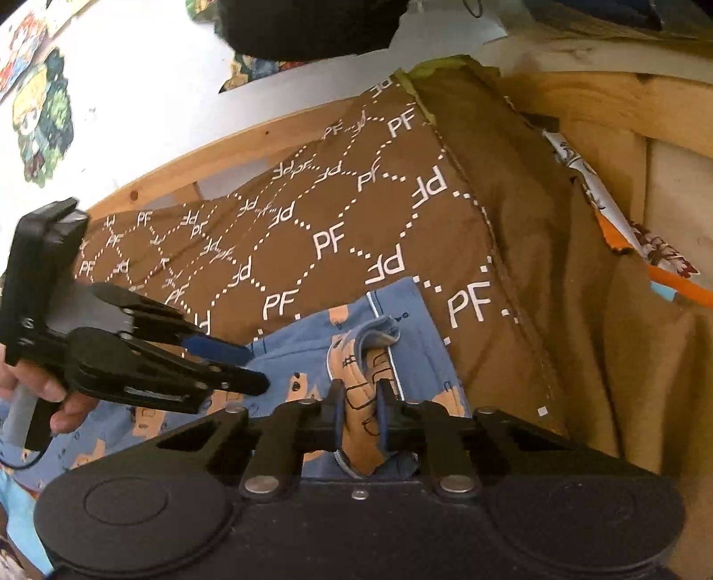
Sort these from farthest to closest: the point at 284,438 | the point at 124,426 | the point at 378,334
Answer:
the point at 124,426, the point at 378,334, the point at 284,438

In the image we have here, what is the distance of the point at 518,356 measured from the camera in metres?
0.160

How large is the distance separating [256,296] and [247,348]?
2.02 inches

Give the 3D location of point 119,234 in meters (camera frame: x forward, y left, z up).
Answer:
(0.487, 0.445, 0.138)

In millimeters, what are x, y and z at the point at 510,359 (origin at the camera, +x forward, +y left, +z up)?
(162, -79, -27)

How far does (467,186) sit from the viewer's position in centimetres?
22.8

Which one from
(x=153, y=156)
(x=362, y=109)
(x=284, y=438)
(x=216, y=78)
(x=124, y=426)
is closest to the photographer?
(x=284, y=438)

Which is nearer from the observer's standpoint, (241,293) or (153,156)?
(241,293)

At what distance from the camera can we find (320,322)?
9.77 inches

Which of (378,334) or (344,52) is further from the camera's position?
(344,52)

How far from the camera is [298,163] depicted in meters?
0.431

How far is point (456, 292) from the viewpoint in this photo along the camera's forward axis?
0.207m

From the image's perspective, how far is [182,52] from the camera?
414 mm

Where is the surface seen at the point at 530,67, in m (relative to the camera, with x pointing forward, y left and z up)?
(0.313, -0.226, 0.320)

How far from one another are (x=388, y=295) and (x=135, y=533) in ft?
0.674

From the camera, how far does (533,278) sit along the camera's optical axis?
0.615 ft

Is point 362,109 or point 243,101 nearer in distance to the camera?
point 362,109

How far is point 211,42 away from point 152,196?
0.310 metres

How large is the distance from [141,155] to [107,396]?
1.989 feet

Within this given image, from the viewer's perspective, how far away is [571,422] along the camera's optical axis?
0.409ft

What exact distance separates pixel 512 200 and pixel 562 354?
128 millimetres

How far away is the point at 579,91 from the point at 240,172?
0.510m

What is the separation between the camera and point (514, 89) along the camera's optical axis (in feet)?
1.092
